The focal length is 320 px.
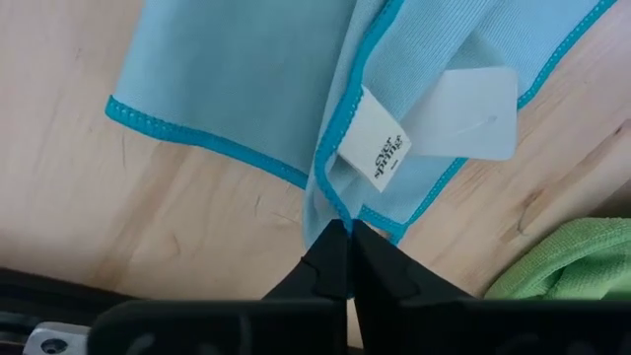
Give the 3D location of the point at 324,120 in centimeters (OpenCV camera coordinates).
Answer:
(0.3, -2.2, 12.0)

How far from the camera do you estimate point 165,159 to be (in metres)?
0.129

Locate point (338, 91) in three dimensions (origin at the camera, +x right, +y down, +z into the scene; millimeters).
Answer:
(7, -32, 113)

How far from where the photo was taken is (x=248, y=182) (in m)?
0.142

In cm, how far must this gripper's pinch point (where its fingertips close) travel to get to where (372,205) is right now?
4.9

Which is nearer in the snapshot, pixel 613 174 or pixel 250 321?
pixel 250 321

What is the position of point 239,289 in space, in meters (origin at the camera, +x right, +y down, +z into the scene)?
(-0.043, 0.060, 0.175)

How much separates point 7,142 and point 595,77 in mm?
249

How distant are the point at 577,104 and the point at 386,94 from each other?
0.112m

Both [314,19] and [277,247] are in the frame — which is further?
[277,247]

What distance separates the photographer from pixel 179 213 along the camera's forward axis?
0.143 metres

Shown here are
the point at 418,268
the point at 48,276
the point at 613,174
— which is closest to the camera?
the point at 418,268

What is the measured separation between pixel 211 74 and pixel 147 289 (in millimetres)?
117

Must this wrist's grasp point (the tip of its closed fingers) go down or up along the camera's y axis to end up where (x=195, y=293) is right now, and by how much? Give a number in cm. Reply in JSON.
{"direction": "down", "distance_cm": 4.1}

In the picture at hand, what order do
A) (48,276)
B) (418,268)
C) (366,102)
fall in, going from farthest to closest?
(48,276) → (366,102) → (418,268)

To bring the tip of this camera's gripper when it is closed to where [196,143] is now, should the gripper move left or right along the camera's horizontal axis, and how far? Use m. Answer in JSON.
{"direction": "left", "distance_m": 0.054}

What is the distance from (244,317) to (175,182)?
0.371ft

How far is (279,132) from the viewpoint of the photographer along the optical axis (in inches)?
5.07

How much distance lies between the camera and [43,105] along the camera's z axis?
11.0 centimetres

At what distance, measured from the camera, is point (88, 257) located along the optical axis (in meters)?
0.145

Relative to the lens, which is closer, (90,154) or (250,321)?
(250,321)

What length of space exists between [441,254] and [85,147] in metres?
0.190

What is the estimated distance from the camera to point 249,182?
142mm

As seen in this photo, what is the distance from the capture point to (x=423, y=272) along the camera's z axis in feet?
0.224

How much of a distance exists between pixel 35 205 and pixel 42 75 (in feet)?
0.180

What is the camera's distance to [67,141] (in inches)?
4.62

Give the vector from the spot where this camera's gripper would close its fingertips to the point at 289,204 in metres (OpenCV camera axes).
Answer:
(-0.024, -0.008, 0.043)
